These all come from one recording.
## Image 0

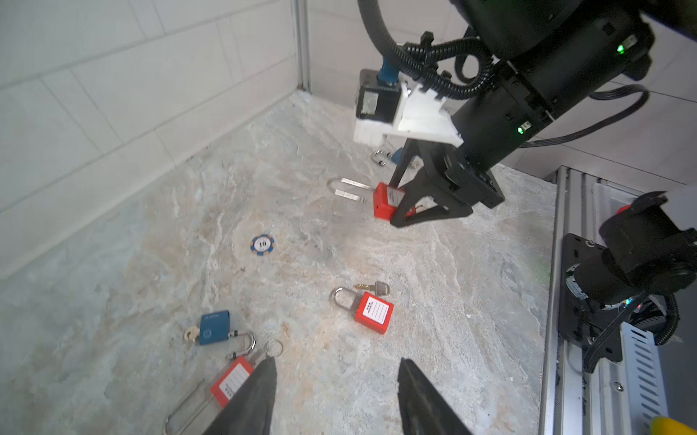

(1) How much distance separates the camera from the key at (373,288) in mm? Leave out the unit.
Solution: 379
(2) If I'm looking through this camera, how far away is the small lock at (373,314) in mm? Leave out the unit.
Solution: 335
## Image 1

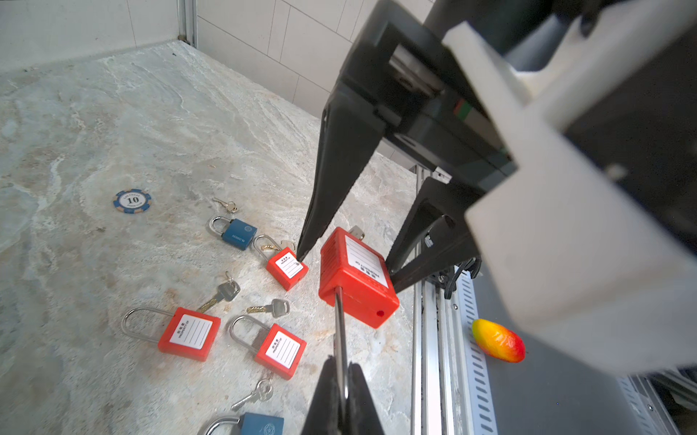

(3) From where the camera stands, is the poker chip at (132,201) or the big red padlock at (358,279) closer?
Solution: big red padlock
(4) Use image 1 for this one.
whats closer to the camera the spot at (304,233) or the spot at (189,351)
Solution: spot at (304,233)
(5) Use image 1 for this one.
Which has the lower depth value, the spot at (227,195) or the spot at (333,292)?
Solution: spot at (333,292)
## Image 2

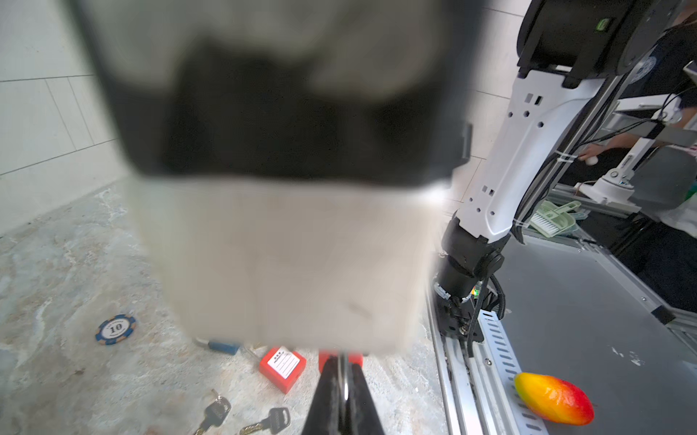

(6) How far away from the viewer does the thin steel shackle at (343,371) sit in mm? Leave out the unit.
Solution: 88
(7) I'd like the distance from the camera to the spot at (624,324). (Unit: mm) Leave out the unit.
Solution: 488
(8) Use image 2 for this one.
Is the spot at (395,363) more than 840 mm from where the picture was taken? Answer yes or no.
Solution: no
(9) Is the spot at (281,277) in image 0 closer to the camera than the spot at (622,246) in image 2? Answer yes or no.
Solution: yes
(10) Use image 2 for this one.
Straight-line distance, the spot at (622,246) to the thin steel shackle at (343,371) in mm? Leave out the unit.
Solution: 1606
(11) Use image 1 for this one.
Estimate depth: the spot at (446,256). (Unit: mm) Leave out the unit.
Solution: 120
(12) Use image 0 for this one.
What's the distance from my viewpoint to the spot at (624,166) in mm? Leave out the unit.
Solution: 515
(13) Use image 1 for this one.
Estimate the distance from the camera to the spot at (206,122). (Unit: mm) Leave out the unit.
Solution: 482
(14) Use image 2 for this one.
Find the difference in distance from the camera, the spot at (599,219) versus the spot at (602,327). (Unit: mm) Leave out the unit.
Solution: 565
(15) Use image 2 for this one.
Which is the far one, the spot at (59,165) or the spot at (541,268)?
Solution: spot at (541,268)
